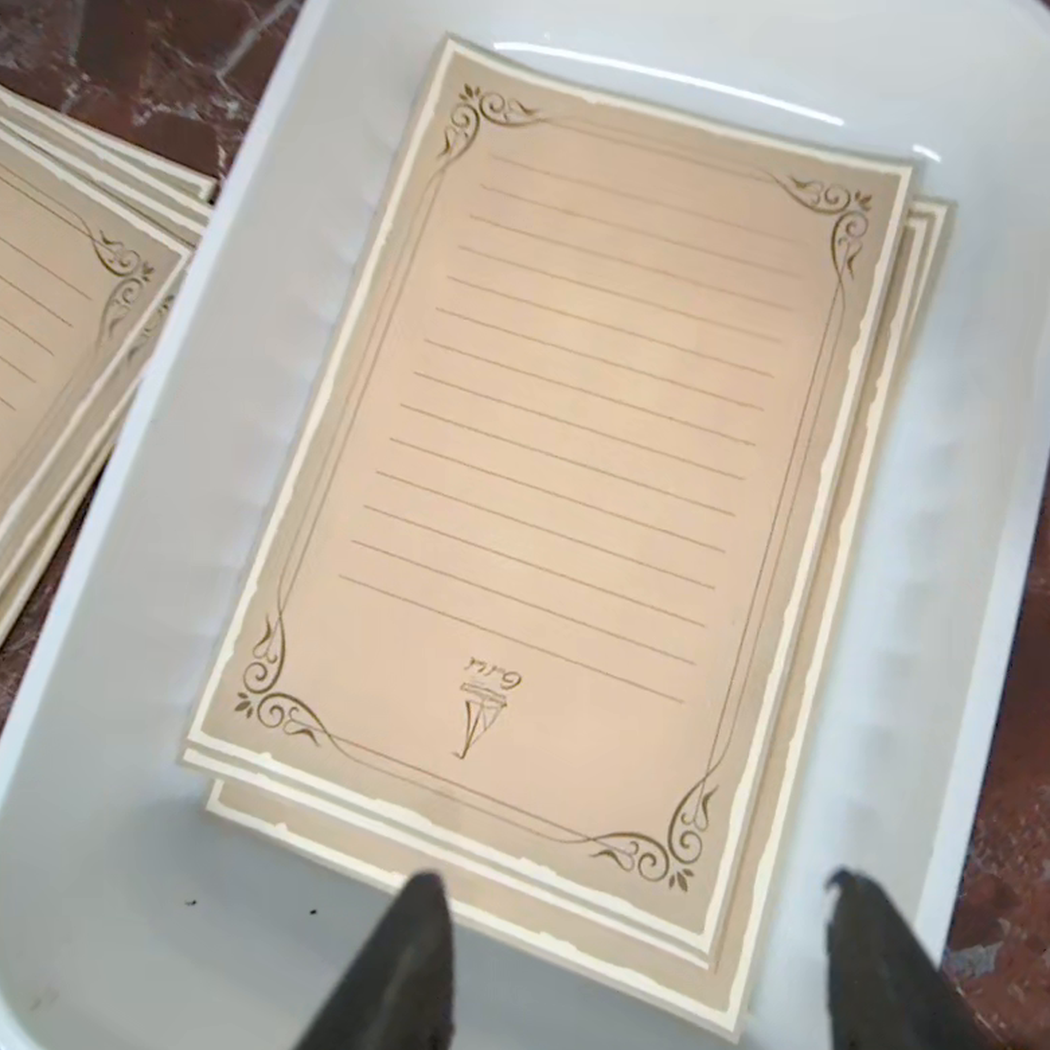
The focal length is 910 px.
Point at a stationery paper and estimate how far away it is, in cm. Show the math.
Location: (515, 633)
Endpoints: (307, 421), (811, 568)
Size in pixels = √((811 − 307)² + (568 − 421)²) = 525 px
Actual size ≈ 18.3 cm
Depth = focal length × actual size / size in pixels = 910 × 18.3 / 525 = 31.7 cm
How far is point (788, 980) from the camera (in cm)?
27.3
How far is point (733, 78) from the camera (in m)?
0.333
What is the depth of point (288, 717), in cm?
31.0
